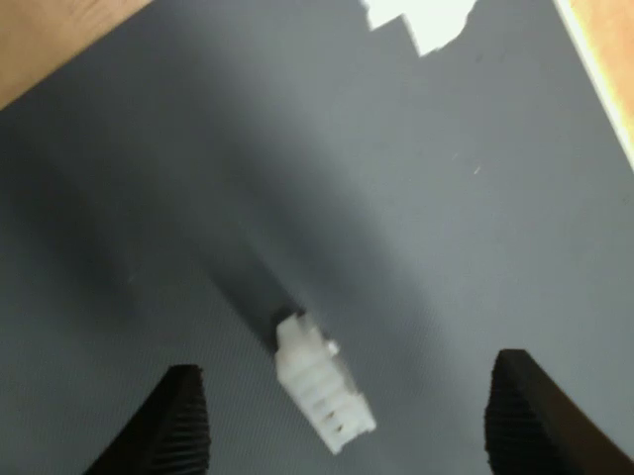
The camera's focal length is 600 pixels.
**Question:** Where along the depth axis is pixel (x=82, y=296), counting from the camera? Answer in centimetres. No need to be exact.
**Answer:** Close to 15 cm.

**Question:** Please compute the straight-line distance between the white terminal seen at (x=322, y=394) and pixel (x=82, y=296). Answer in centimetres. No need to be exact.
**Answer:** The distance is about 6 cm.

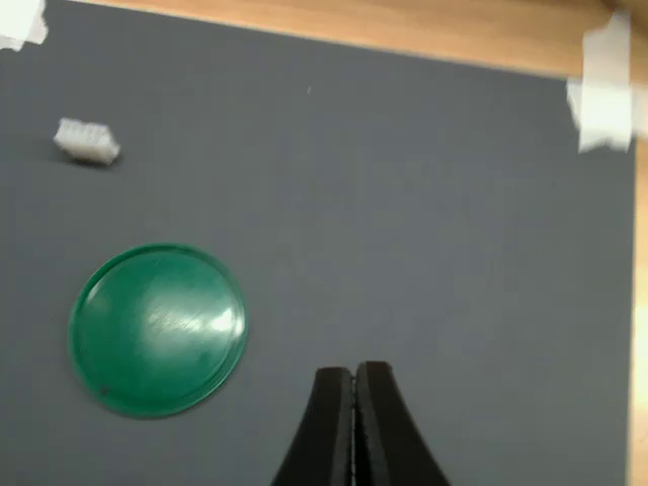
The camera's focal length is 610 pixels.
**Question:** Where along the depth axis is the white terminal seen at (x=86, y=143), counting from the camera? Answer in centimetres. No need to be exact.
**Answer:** Close to 33 cm.

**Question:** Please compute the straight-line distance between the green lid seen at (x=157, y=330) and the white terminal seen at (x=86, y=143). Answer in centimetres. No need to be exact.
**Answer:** The distance is about 11 cm.

